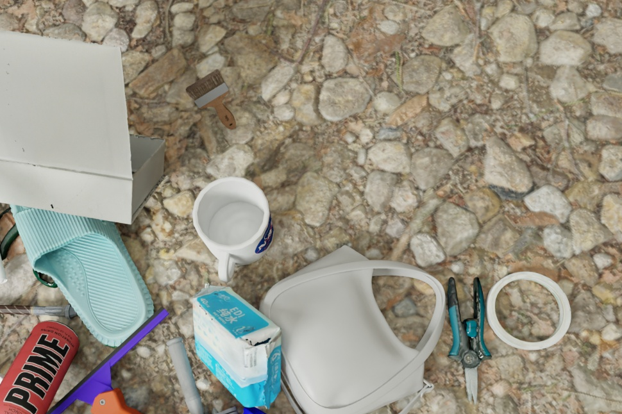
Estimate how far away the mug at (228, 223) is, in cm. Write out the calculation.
Edges: (215, 180), (254, 261)
Physical span ≈ 11.3 cm
Span in pixels = √((254 − 215)² + (261 − 180)²) = 90 px
Focal length ≈ 590 px
Distance = focal length × physical span / span in pixels = 590 × 11.3 / 90 = 74.1 cm
